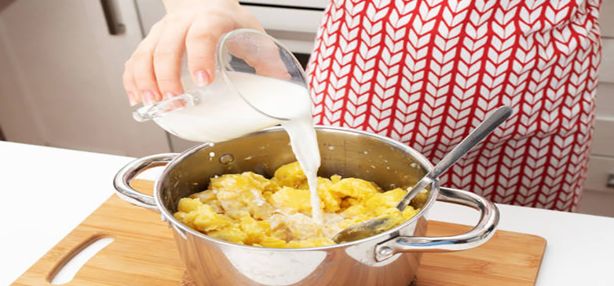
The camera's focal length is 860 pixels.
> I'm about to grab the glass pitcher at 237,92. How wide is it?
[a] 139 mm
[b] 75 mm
[b] 75 mm
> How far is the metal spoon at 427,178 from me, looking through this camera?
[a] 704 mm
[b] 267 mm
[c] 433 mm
[a] 704 mm
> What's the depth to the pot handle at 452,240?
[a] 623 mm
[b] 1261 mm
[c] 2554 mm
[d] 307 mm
[a] 623 mm
